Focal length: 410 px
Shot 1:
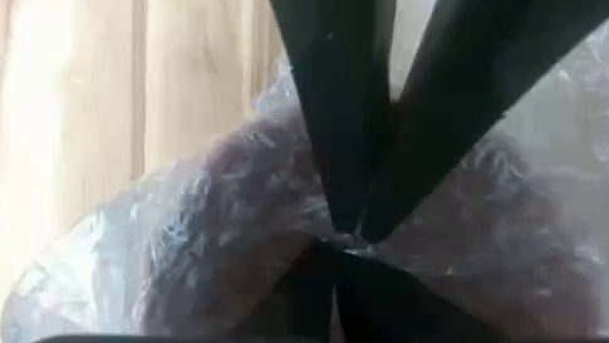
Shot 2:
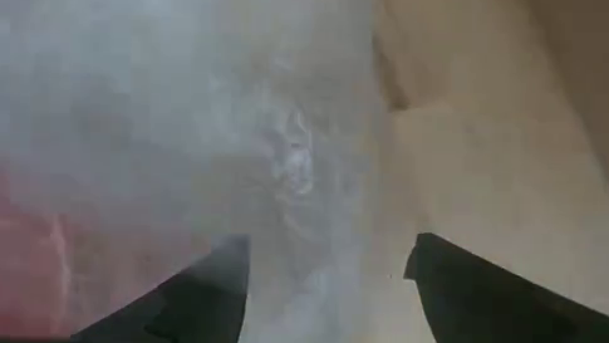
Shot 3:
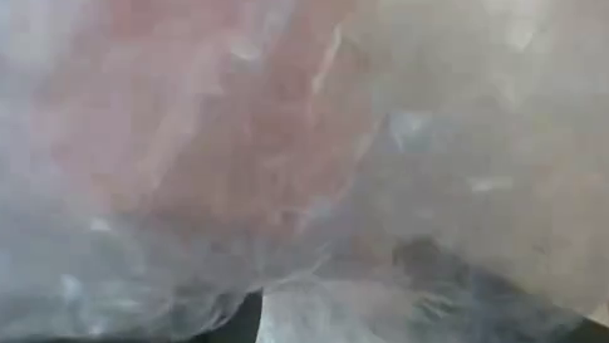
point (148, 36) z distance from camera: 17.4 centimetres
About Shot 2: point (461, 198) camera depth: 19.3 centimetres
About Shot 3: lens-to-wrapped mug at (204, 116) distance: 16.5 centimetres
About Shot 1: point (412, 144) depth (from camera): 7.0 centimetres
